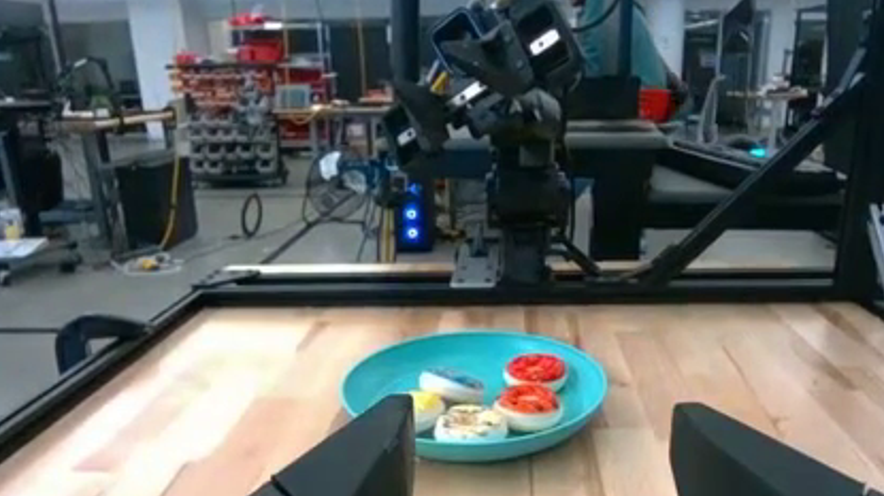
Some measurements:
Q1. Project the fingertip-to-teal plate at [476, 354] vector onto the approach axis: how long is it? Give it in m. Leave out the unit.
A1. 0.407

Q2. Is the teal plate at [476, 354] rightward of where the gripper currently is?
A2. No.

